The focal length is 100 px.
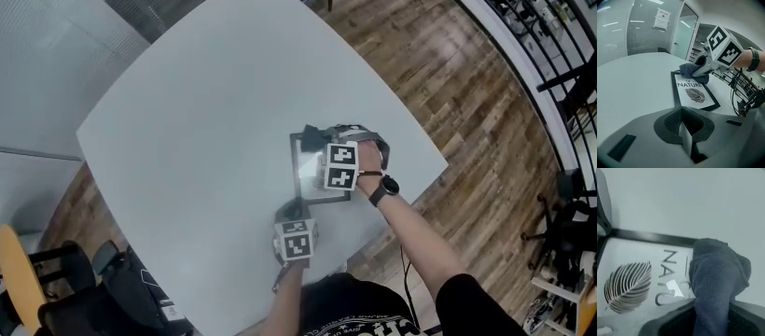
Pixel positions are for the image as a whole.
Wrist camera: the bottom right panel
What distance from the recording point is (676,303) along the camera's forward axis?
0.126 meters

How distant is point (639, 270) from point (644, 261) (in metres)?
0.014

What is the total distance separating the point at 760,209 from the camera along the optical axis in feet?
0.721

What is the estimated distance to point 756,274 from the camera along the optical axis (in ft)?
0.485

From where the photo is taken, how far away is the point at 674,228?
0.580 feet

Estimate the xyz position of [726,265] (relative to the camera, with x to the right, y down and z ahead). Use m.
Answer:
(0.043, 0.014, 0.094)

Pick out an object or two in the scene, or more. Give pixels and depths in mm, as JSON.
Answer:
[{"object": "dark grey cloth", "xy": [717, 274], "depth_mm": 91}]

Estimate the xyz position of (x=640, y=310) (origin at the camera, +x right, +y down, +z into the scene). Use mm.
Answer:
(-53, 72, 124)

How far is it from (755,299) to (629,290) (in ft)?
0.607

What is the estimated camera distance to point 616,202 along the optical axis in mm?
198

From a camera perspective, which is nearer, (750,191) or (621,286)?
(621,286)

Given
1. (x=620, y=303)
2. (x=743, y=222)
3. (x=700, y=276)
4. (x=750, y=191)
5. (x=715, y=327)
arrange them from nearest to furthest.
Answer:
(x=715, y=327), (x=700, y=276), (x=620, y=303), (x=743, y=222), (x=750, y=191)

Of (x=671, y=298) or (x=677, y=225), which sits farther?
(x=677, y=225)

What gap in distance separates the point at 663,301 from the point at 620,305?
58mm

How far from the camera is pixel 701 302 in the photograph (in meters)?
0.085

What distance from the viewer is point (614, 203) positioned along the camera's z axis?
7.71 inches

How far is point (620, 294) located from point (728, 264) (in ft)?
0.457

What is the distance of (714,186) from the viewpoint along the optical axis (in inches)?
9.48
